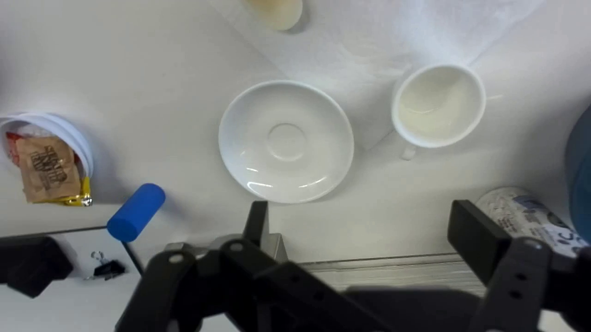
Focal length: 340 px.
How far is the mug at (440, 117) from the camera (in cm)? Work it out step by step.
True span ≈ 6.9 cm
Edges: (430, 68), (446, 145)
Span in the image = √((446 − 430)² + (145 − 68)²) = 79 px
Depth = focal length × true span / span in the image = 340 × 6.9 / 79 = 29.7 cm
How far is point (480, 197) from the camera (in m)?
0.333
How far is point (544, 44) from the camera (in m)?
0.262
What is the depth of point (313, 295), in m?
0.084
